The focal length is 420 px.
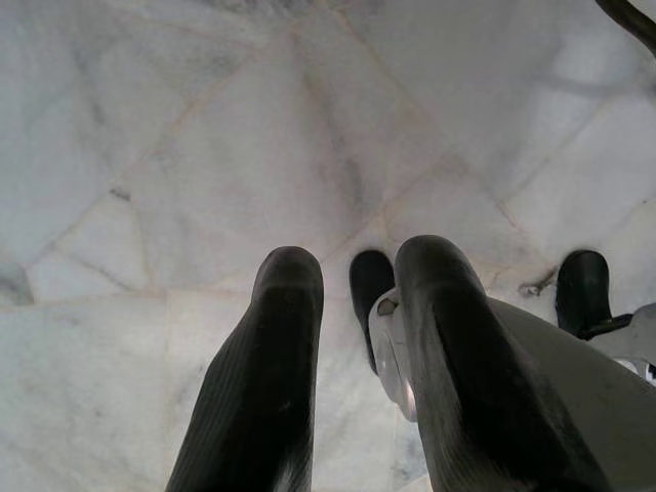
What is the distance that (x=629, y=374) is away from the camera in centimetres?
13.4

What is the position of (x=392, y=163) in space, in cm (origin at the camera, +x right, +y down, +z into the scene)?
(9.2, -12.3, 63.2)

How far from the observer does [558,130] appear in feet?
2.065

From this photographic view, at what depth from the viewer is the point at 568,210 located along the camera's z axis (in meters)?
0.631

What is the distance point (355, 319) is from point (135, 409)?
38.8cm

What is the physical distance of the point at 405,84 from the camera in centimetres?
63.0

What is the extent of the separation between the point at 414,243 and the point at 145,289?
0.636 metres

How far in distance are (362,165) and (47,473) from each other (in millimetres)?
727

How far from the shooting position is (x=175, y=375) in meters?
0.665

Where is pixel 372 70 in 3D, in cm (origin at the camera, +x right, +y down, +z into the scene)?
(6.3, -26.5, 62.9)

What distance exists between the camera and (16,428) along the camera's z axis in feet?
2.253

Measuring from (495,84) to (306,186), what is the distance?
32.4cm

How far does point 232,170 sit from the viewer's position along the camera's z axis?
25.23 inches

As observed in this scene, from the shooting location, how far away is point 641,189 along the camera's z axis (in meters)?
0.630

